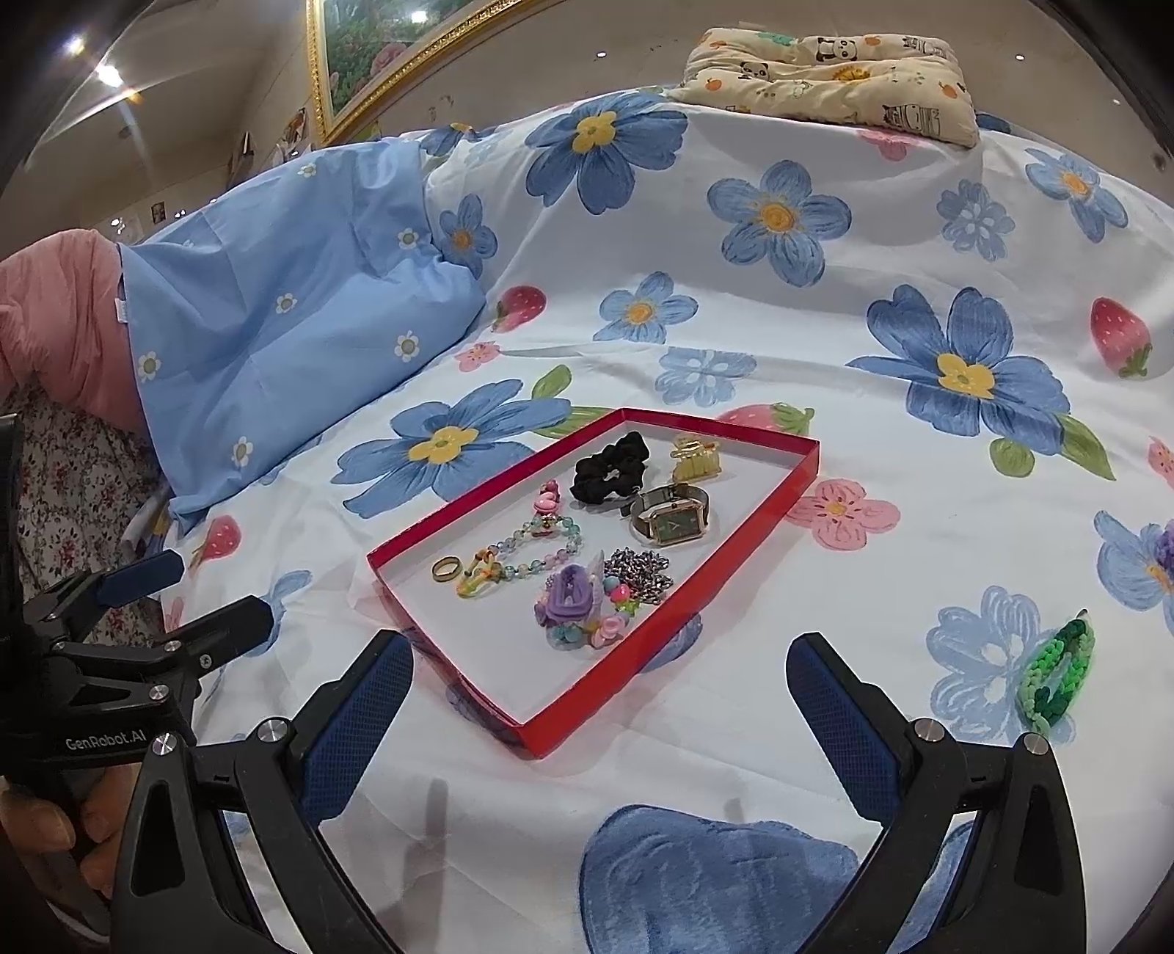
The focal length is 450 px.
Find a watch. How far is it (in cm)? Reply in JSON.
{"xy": [682, 521], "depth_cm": 28.7}
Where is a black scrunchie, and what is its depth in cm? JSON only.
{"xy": [621, 459], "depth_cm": 37.8}
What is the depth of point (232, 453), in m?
0.497
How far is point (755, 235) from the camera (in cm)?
46.8
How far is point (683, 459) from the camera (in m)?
0.348
